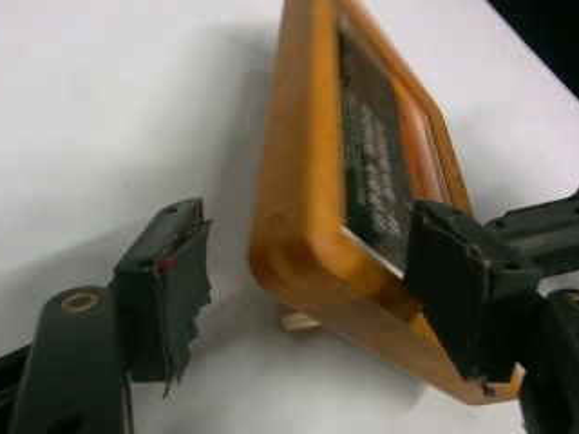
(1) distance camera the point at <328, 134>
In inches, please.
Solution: 4.2in.
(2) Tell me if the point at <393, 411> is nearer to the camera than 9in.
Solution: Yep.
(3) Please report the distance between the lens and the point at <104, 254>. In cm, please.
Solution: 13.2cm.
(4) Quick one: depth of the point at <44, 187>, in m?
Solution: 0.133m.
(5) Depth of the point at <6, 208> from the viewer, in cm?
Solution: 12.4cm.
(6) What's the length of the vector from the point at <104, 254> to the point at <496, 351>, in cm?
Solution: 11.9cm.
